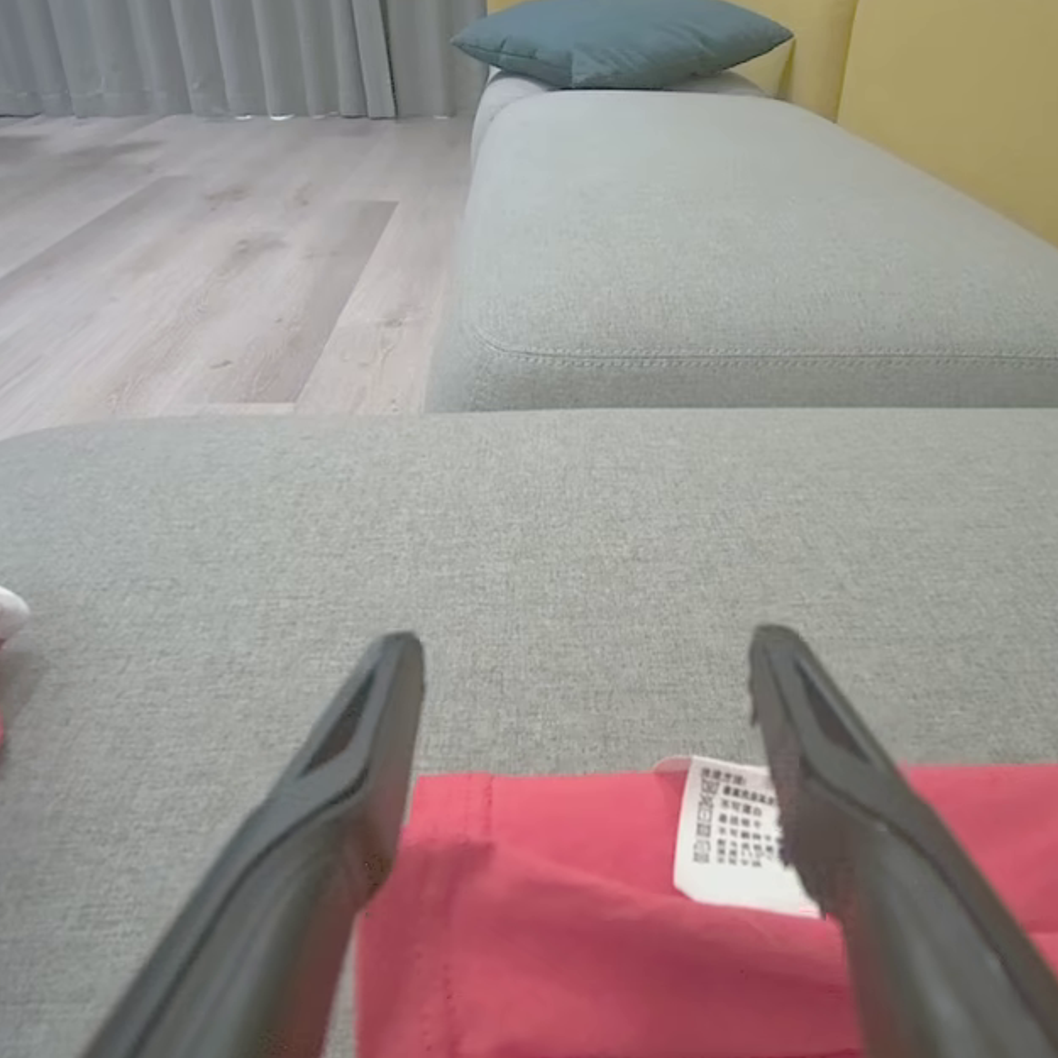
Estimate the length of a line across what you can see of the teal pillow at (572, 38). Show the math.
Real size: about 65.7 cm
Endpoints: (454, 38), (791, 38)
Size in pixels = 791 - 454 = 337 px
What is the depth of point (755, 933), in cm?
13.8
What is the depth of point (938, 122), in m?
1.052
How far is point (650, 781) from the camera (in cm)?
18.0
